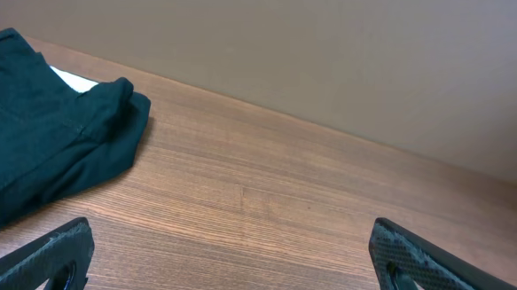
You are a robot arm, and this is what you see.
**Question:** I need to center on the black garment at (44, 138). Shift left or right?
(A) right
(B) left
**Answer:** (B) left

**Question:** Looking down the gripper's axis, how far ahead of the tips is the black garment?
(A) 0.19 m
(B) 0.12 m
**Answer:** (A) 0.19 m

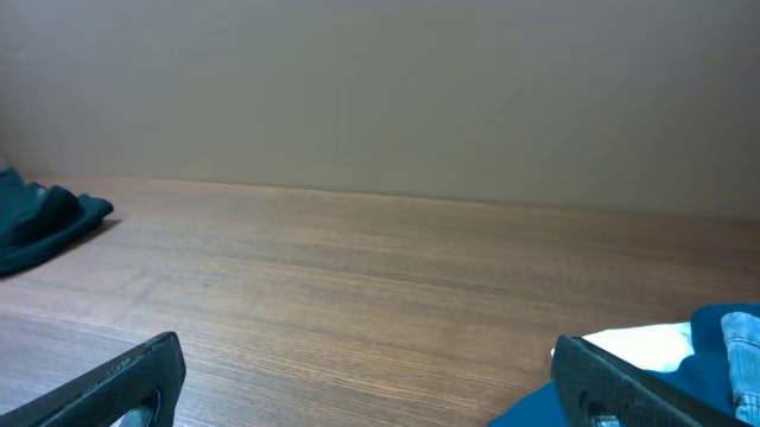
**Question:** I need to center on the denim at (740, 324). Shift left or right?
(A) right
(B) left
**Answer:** (A) right

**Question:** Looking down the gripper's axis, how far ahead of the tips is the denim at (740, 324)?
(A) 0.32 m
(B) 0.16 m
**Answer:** (B) 0.16 m

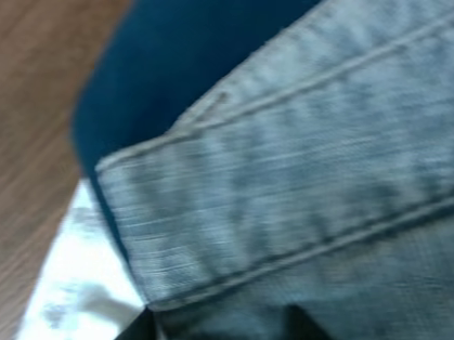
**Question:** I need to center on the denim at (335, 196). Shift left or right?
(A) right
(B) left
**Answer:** (A) right

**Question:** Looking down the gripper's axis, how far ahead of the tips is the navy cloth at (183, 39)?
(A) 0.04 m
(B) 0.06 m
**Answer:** (B) 0.06 m

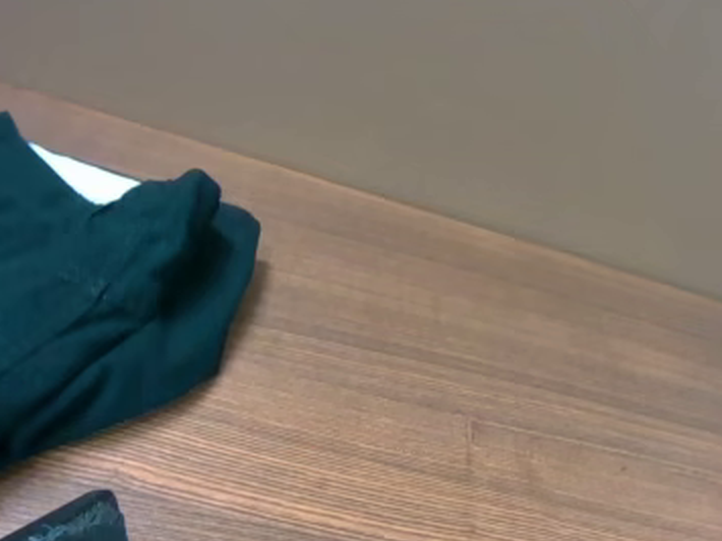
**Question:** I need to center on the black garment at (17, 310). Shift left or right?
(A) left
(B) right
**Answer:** (A) left

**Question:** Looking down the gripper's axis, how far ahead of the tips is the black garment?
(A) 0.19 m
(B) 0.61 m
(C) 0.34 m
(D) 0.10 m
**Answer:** (A) 0.19 m

